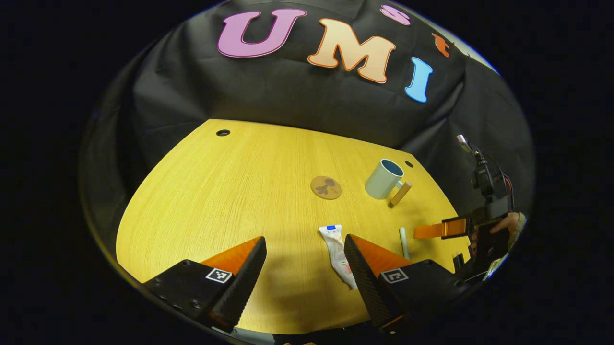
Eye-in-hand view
1. Estimate the camera's range to the surface at (x=283, y=175).
The camera is separated from the surface at (x=283, y=175) by 0.387 m.
2. Estimate the camera's range to the surface at (x=389, y=142).
The camera is separated from the surface at (x=389, y=142) by 0.698 m.
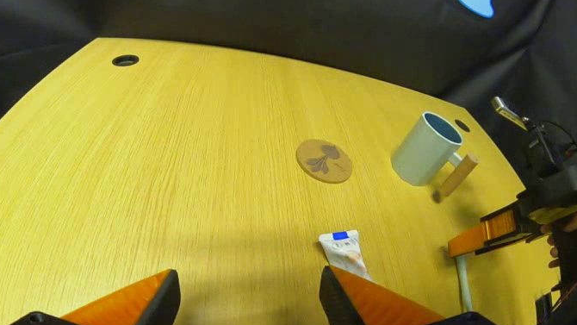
3. Estimate the camera's range to the surface at (x=129, y=159).
The camera is separated from the surface at (x=129, y=159) by 0.278 m.
4. Estimate the camera's range to the surface at (x=470, y=115).
The camera is separated from the surface at (x=470, y=115) by 0.752 m.
